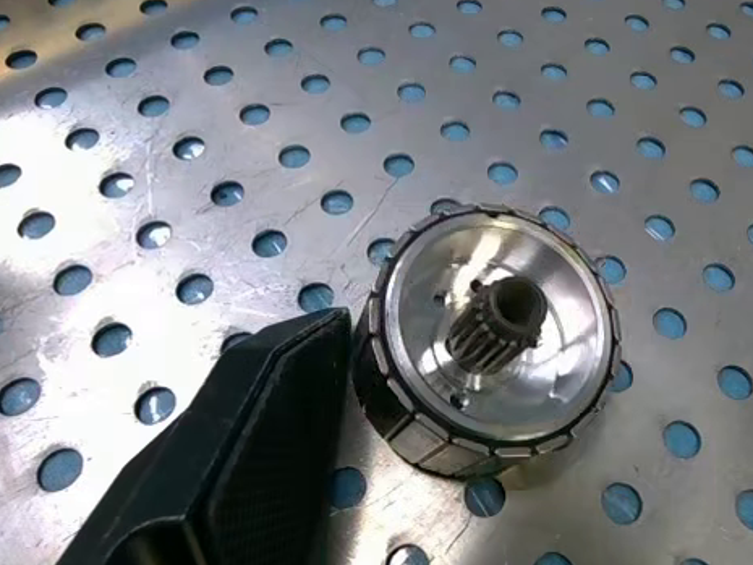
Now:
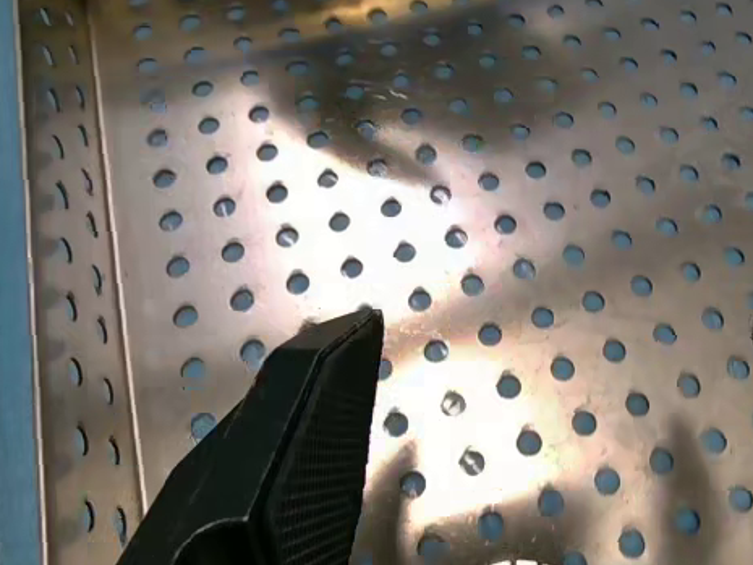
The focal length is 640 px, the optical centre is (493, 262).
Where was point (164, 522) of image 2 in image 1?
on the gripper
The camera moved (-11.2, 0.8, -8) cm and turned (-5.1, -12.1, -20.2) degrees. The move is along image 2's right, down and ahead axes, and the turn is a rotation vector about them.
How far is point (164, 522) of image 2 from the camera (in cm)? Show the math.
Match in image 1: it moves with the camera, so can't triangulate
Depth by eye: about 5.9 cm
